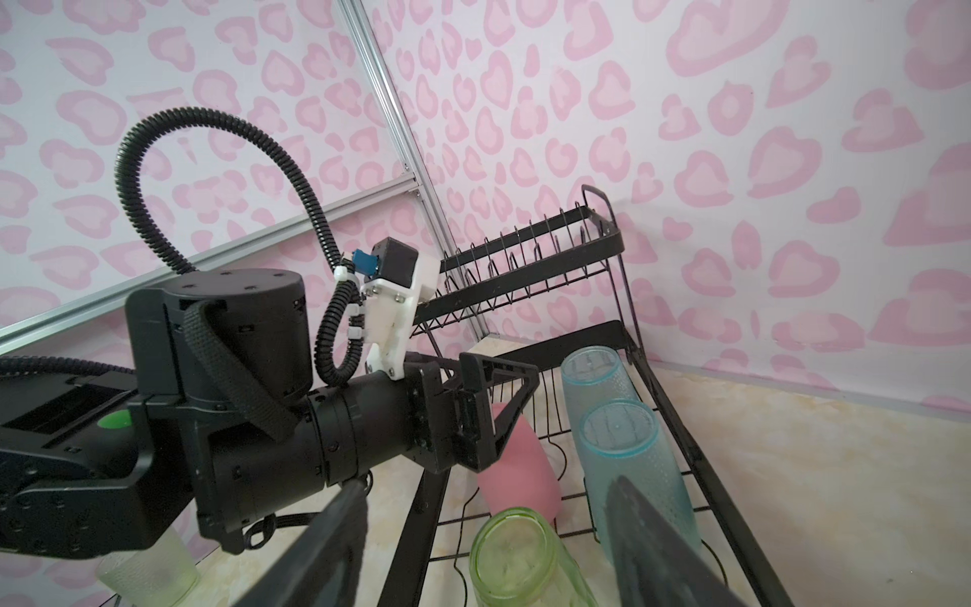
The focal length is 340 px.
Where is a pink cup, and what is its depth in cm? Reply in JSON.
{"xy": [517, 481], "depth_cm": 31.6}
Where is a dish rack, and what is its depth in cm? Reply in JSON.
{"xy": [588, 243], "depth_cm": 29.6}
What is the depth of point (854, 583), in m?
0.237
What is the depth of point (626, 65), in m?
0.405
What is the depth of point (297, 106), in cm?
66.1
